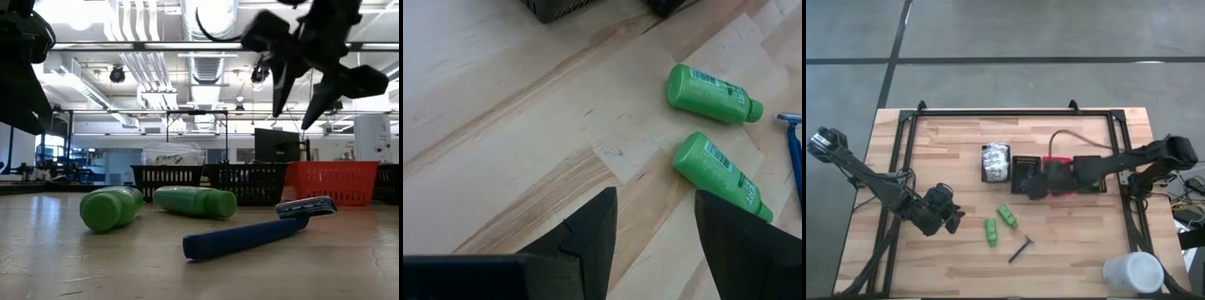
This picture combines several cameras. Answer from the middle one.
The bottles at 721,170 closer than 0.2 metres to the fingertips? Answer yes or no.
Yes
